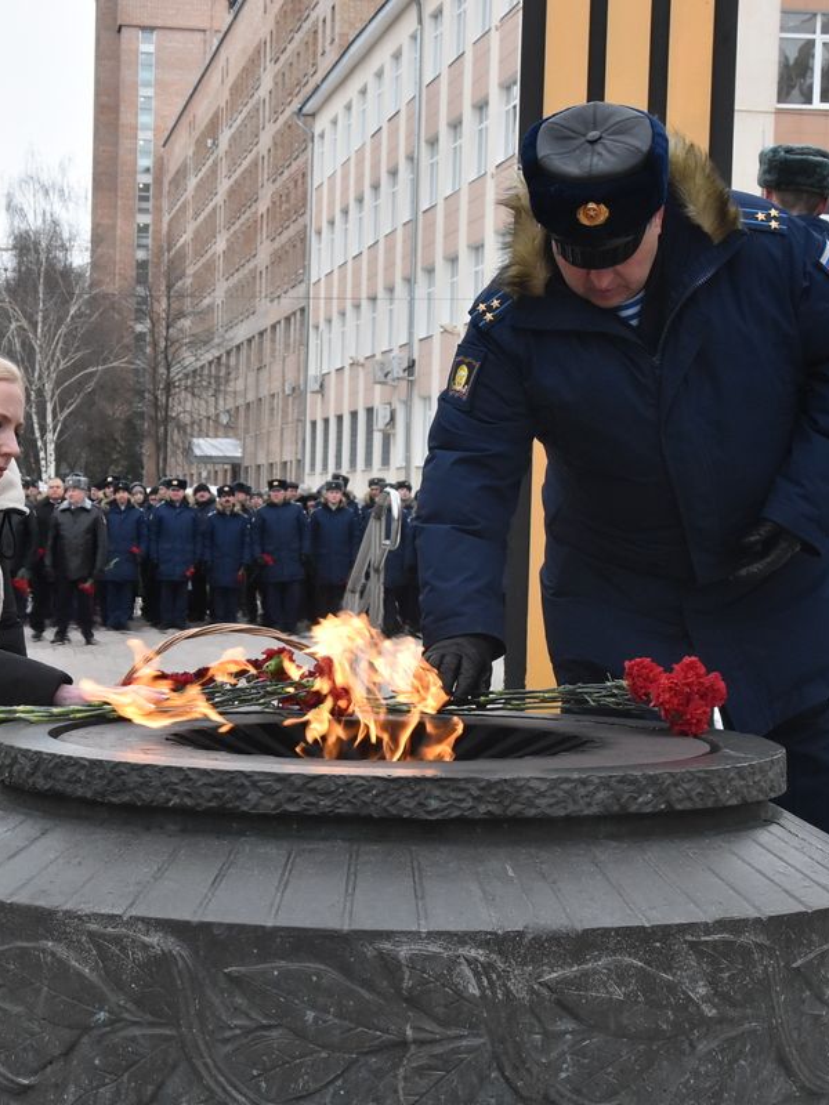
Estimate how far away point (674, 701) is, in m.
3.605
